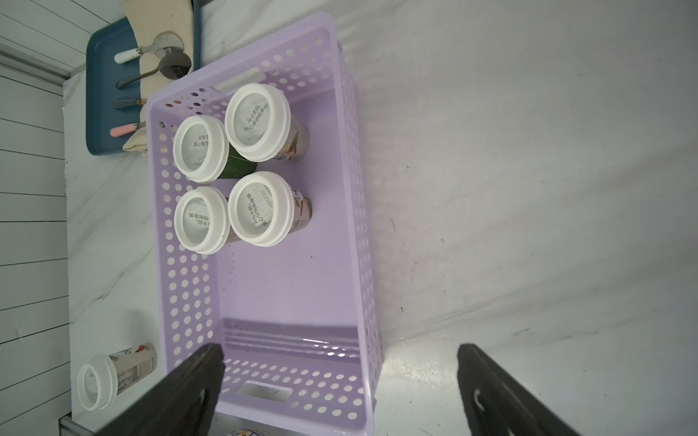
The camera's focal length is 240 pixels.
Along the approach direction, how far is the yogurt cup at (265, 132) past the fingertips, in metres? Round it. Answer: Around 0.18 metres to go.
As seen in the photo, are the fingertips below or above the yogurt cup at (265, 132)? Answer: In the photo, the fingertips are below the yogurt cup at (265, 132).
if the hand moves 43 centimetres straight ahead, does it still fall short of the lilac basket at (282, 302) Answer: no
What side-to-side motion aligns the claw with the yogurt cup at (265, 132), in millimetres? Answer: Around 71 millimetres left.
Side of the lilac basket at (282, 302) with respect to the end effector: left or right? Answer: My answer: left.
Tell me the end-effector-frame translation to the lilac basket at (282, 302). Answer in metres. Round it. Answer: It's 0.08 metres left, 0.15 metres down and 0.18 metres forward in the gripper's frame.
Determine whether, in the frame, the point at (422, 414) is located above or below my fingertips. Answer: In the frame, the point at (422, 414) is below the fingertips.
